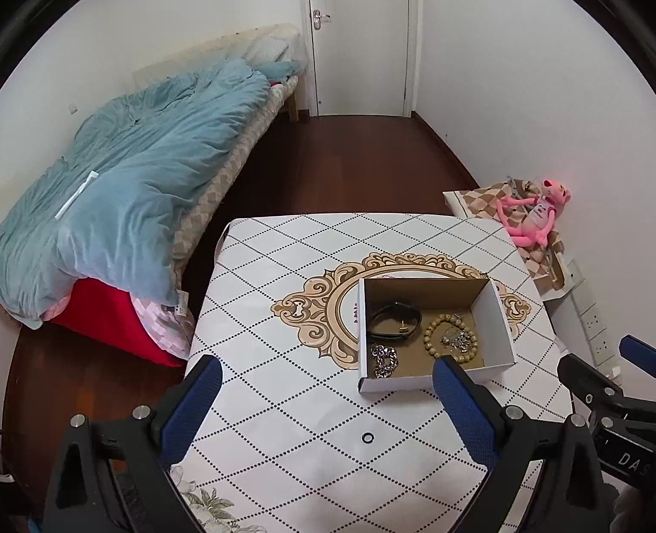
far object the spot at (391, 479) vs the spot at (177, 424): the spot at (391, 479)
camera-nearest of the spot at (302, 199) and the spot at (261, 265): the spot at (261, 265)
the spot at (359, 179) camera range: 1.40 metres
the spot at (267, 68) observed depth: 1.38 metres
range to the spot at (390, 165): 1.50 metres
3D distance between the spot at (359, 179) and the spot at (390, 165): 0.27 metres
the spot at (302, 199) to the spot at (267, 68) dist: 1.06 metres
